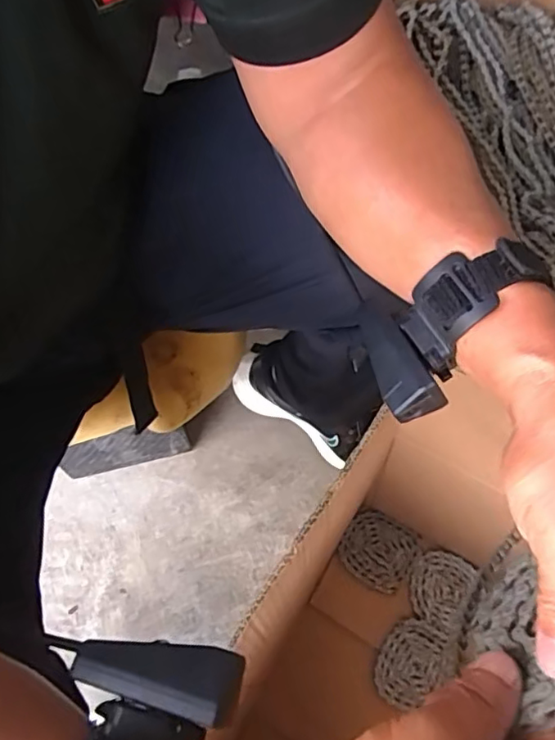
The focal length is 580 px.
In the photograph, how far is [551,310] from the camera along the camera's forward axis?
0.261 m

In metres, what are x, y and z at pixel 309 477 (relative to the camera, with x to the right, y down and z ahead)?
(0.044, 0.151, 0.813)

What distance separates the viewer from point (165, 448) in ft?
2.634

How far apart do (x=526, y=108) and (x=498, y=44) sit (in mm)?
85

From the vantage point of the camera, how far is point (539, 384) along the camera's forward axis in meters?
0.252

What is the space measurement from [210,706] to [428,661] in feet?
1.727

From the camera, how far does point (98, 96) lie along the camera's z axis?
259mm

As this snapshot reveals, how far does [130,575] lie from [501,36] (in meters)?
0.797

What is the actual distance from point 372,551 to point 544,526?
0.528 m

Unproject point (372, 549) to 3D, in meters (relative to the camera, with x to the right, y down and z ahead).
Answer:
(0.121, 0.228, 0.737)

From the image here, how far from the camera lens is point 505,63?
658 millimetres

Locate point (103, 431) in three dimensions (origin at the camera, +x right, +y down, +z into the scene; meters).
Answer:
(-0.182, 0.065, 0.606)

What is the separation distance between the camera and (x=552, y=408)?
0.246 meters

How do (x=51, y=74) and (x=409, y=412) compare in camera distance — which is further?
(x=409, y=412)

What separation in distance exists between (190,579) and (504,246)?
0.620 metres

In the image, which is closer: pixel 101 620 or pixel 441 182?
pixel 441 182

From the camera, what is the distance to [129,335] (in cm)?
47.9

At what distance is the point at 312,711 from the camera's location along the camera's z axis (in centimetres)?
65.7

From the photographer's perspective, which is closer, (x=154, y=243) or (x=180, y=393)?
(x=154, y=243)

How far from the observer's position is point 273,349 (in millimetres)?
724

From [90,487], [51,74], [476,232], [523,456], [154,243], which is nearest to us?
[51,74]

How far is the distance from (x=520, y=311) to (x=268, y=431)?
23.94 inches

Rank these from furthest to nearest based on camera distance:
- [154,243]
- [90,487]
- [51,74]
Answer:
1. [90,487]
2. [154,243]
3. [51,74]
